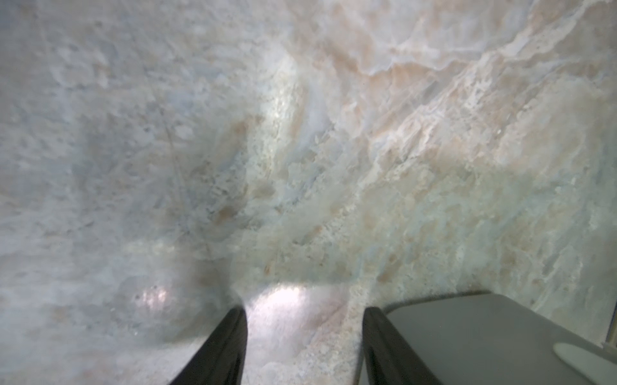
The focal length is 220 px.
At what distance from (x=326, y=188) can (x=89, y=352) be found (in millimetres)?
109

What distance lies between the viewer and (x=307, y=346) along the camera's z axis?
0.111 metres

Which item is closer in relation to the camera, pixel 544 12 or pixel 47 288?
pixel 47 288

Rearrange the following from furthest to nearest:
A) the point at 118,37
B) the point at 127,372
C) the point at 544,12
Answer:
the point at 544,12 > the point at 127,372 > the point at 118,37

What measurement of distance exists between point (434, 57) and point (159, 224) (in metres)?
0.132

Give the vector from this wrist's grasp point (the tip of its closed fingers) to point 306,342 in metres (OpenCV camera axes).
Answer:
(0.001, 0.019, 0.015)

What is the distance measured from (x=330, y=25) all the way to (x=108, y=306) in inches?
5.08

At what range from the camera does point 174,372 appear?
0.093 metres

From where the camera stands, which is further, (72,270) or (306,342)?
(306,342)

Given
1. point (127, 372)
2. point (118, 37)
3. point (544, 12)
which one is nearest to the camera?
point (118, 37)

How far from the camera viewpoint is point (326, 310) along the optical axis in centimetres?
11.0

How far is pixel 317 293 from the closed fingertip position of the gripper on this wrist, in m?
0.014

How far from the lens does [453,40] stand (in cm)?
9.8

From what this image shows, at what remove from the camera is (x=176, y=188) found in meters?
0.078

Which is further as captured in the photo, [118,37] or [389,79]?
[389,79]

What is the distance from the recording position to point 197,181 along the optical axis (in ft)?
0.262

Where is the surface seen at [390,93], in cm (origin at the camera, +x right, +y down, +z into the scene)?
(3.8, -4.2, 9.5)

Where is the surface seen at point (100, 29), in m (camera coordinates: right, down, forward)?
(-0.060, -0.046, 0.064)

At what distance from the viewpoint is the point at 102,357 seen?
0.083 meters

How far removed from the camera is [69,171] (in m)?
0.069

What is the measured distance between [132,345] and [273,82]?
0.111 m

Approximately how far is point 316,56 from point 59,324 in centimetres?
13.1

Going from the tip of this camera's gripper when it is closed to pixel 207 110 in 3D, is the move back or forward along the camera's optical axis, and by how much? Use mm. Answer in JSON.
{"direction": "back", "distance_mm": 19}

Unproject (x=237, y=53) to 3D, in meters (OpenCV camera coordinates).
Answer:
(-0.023, -0.047, 0.075)

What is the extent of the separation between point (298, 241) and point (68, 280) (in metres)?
0.083

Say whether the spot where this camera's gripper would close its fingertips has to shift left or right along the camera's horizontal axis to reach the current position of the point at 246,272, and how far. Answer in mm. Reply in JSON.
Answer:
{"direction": "left", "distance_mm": 25}

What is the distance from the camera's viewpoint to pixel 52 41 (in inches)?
2.42
